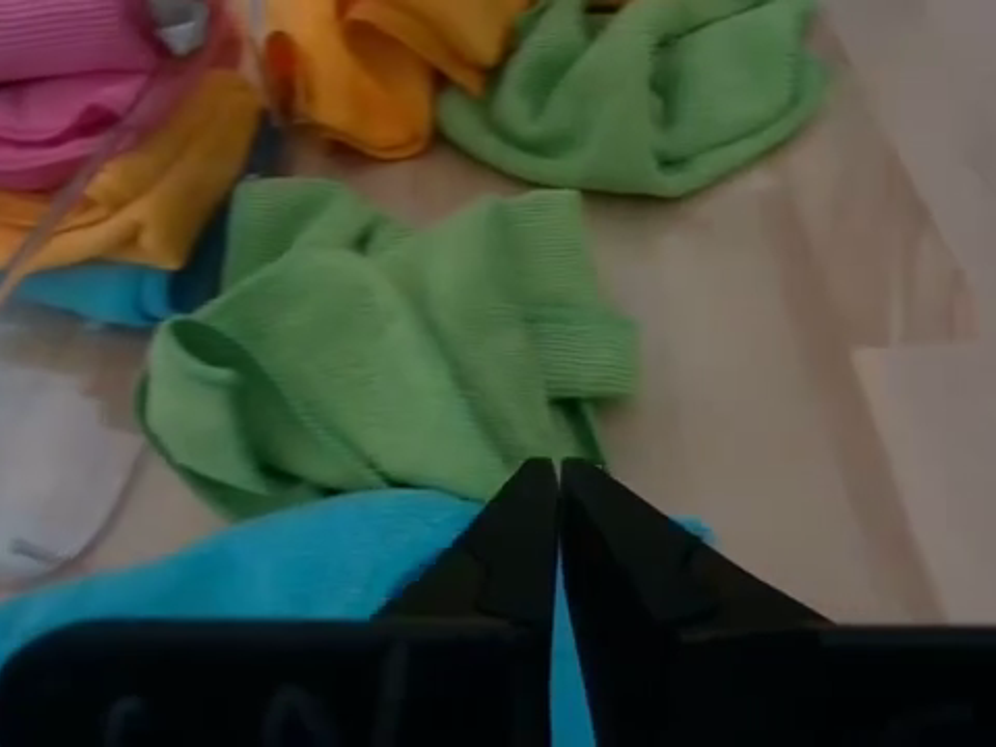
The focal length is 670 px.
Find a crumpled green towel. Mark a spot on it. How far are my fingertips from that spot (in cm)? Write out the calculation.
Where the fingertips would meet: at (569, 497), depth: about 11.0 cm
Crumpled green towel: at (382, 347), depth: about 18.7 cm
Forward = object depth - fingertip depth = 18.7 - 11.0 = 7.7 cm
Right of the fingertips: about -4.5 cm
Down from the fingertips: about -2.8 cm
Distance = sqrt(forward^2 + right^2 + down^2) = sqrt(7.7^2 + (-4.5)^2 + (-2.8)^2) = 9.3 cm
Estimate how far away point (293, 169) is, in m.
0.318
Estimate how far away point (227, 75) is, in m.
0.269
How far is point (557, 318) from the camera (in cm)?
21.2
